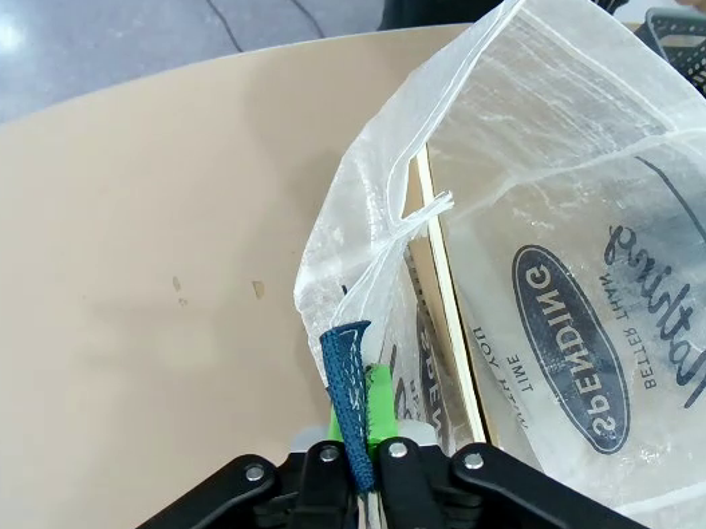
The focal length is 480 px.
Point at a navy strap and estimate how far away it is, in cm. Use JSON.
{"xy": [340, 342], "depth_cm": 12.2}
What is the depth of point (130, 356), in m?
0.305
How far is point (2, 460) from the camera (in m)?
0.264
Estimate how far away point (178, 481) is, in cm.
30.1
